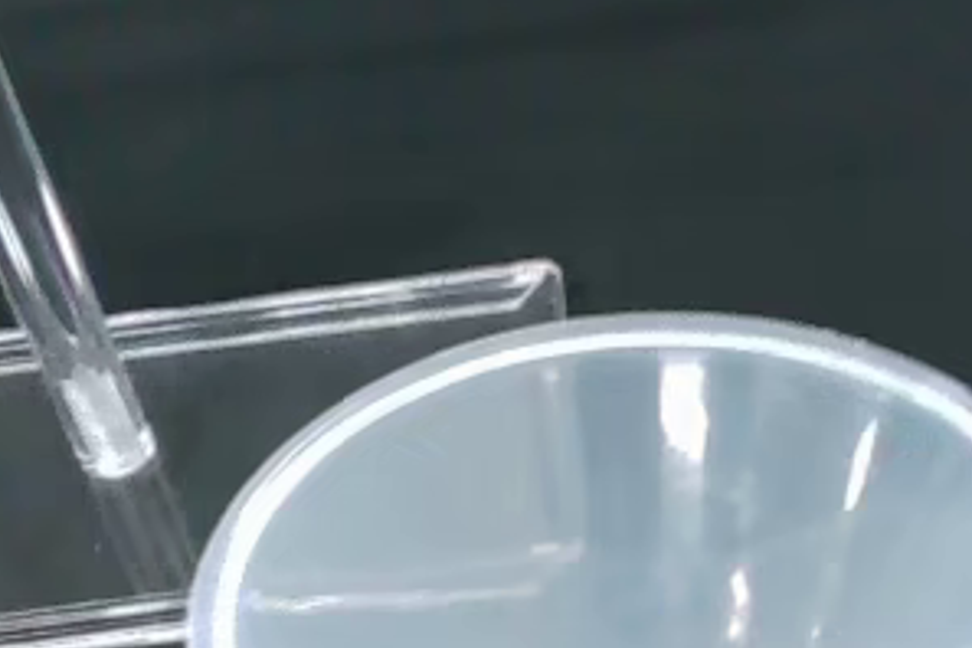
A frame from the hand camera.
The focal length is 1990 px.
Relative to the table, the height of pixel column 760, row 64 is 0.0 cm.
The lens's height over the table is 29.7 cm.
